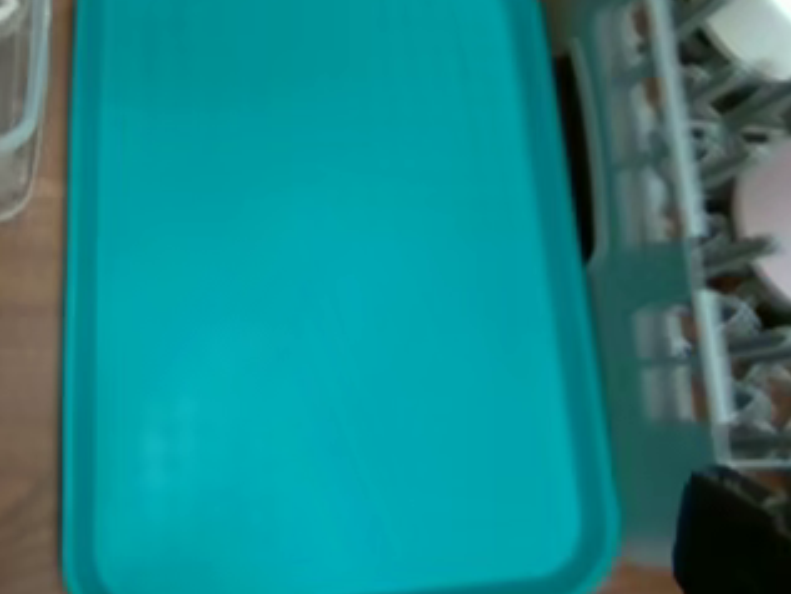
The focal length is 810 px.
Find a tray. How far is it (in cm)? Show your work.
Position in the image: (338, 452)
Edges: (68, 283), (582, 283)
Apparent span = 582 − 68 = 514 px
True span ≈ 30.2 cm
Distance = focal length × true span / apparent span = 810 × 30.2 / 514 = 47.6 cm
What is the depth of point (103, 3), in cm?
48.9
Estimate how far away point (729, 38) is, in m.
0.525
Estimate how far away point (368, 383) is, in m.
0.459
